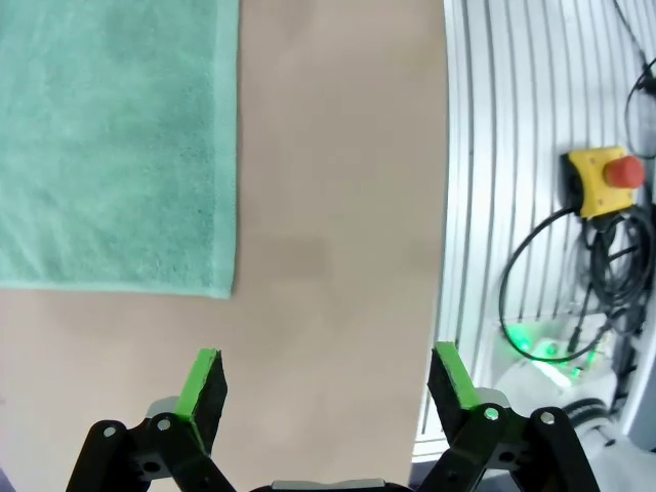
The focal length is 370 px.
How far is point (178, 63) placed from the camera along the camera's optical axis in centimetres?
23.3

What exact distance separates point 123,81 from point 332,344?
26.6 centimetres

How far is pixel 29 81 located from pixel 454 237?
47.2 centimetres

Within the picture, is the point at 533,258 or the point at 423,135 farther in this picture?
the point at 533,258

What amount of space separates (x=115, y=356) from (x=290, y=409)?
165 millimetres

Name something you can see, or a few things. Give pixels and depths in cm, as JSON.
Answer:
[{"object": "towel", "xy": [114, 134], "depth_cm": 24.3}]

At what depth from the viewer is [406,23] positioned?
0.232 metres

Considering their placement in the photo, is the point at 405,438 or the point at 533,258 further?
the point at 533,258

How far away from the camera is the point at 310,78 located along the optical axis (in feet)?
0.793

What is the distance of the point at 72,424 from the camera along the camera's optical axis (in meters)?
0.309

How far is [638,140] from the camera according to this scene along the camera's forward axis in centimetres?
39.3

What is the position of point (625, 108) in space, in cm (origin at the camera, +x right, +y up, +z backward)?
(43.0, 20.8, -38.0)

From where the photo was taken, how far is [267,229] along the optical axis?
0.266 m

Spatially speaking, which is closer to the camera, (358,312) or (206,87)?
(206,87)

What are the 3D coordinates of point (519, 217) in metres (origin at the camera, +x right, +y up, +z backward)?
(0.235, 0.042, -0.414)

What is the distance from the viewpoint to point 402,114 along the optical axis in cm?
24.9

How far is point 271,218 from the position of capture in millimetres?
265

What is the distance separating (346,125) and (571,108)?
0.342 metres
